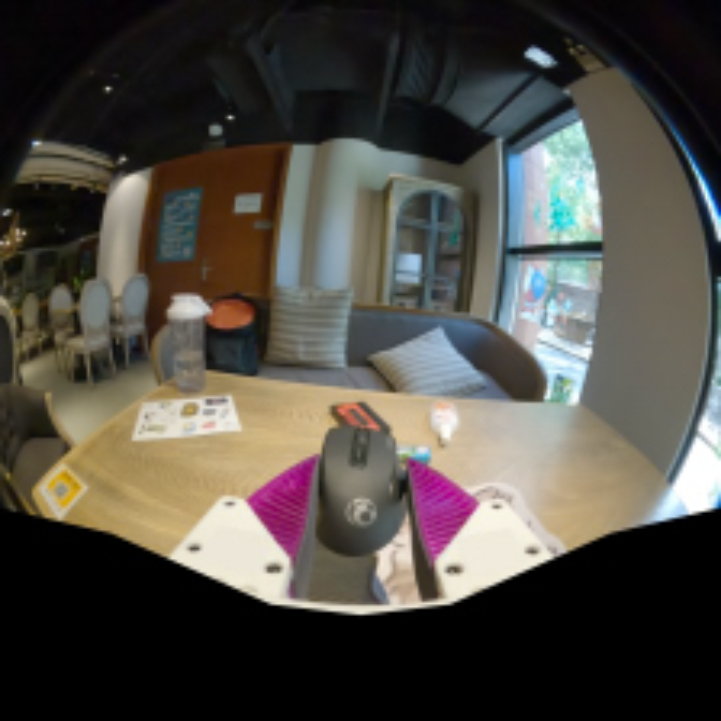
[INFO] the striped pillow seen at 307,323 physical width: 398 mm
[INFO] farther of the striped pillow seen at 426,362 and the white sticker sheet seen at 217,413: The striped pillow
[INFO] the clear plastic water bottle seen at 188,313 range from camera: 512 mm
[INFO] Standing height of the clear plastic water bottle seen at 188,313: 212 mm
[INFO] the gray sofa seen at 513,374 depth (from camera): 1307 mm
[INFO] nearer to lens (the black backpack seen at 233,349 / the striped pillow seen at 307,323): The black backpack
